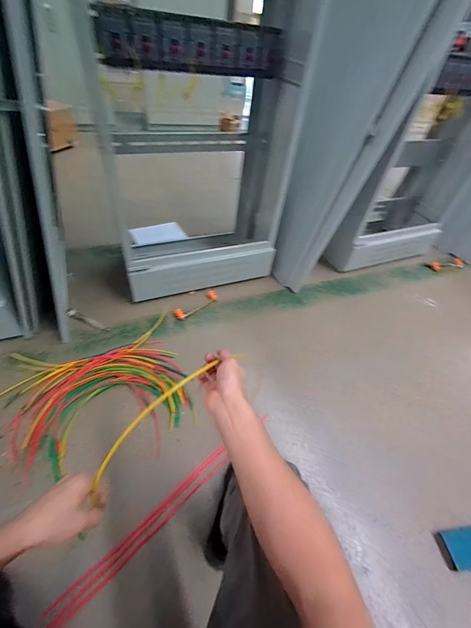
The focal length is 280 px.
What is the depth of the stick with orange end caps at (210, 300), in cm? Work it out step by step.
Endpoints: (174, 318), (216, 293)
True span ~ 22.2 cm
Span in pixels = sqrt((216 - 174)**2 + (318 - 293)**2) = 49 px
Depth = focal length * true span / span in pixels = 280 * 22.2 / 49 = 126.9 cm
